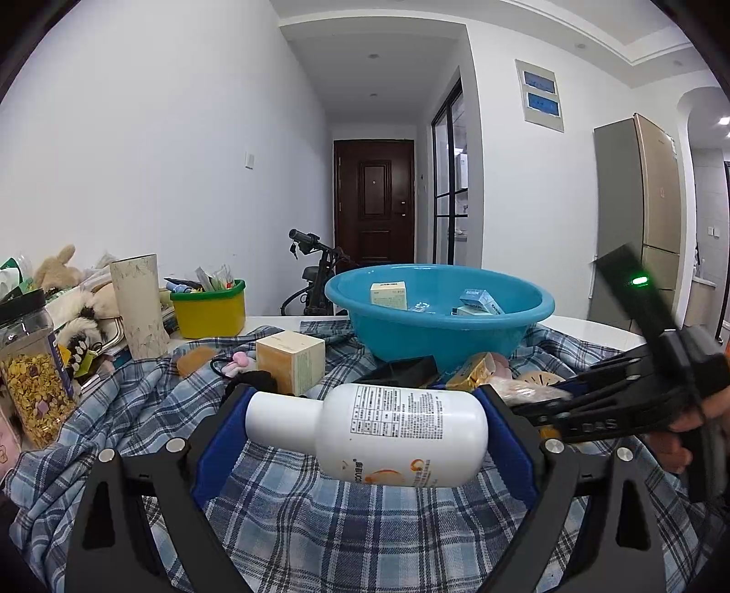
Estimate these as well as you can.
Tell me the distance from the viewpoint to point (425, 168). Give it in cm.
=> It's roughly 317.6 cm from the lens.
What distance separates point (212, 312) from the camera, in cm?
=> About 42.8 cm.
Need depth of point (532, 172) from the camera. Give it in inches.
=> 52.5 in or so.
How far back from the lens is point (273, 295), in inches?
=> 65.2 in.
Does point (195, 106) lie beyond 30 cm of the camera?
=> yes
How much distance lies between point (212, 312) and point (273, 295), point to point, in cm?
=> approx 126.9 cm
